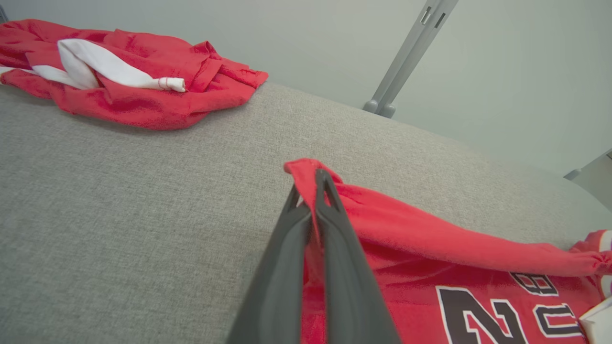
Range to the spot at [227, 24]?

about 0.490 m

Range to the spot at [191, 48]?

about 0.279 m

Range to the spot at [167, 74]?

about 0.211 m

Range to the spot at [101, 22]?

about 0.473 m

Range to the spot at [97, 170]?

about 0.159 m

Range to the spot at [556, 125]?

about 0.726 m

